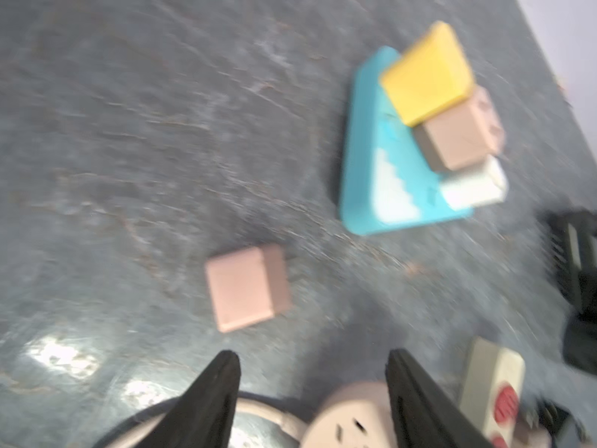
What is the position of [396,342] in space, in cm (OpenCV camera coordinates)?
(8.9, 10.1, 22.5)

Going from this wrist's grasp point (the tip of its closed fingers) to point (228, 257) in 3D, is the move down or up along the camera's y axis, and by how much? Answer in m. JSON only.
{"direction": "up", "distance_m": 0.031}

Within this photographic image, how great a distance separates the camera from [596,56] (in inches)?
12.47

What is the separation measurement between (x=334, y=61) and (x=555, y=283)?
407 mm

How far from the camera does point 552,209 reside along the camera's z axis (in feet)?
1.094

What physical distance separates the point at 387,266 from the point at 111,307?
201 mm

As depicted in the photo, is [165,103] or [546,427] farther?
[546,427]

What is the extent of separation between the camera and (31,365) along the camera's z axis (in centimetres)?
13.6

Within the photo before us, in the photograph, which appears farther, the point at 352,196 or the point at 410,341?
the point at 410,341

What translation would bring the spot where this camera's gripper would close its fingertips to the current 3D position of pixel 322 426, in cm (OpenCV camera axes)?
(1.1, 6.8, 6.0)

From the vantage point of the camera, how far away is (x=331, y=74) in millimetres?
202

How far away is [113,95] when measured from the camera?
14.9 centimetres

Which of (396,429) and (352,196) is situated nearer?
(396,429)

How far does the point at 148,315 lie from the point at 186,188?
0.075 metres

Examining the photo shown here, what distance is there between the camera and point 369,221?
161mm

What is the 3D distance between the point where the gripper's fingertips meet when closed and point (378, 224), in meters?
0.094

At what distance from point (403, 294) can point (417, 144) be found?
12.5 cm

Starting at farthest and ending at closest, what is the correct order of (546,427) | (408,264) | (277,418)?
(546,427), (408,264), (277,418)

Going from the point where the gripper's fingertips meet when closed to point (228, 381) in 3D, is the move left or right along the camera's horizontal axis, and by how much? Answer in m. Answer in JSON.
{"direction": "left", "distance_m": 0.028}

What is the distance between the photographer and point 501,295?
28.6 cm

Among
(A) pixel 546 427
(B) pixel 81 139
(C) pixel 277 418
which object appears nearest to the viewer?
(B) pixel 81 139

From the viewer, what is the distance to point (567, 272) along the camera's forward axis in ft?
1.018

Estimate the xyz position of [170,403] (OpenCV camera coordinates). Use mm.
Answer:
(-78, 102, 159)

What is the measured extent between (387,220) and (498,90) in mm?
266

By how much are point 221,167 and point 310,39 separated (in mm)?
120

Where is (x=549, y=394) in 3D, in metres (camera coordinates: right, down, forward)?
(0.339, 0.215, 0.326)

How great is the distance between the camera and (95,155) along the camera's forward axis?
14.6 cm
